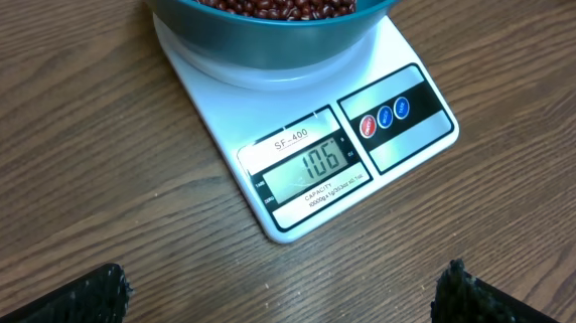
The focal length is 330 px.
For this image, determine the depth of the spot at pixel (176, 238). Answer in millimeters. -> The camera is 194mm from the spot at pixel (176, 238).
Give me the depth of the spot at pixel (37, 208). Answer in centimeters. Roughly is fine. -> Close to 19cm.
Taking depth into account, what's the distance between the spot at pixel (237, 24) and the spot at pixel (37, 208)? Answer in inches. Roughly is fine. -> The distance is about 6in.
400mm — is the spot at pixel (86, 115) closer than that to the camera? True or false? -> True.
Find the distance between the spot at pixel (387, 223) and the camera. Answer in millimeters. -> 213mm, roughly.
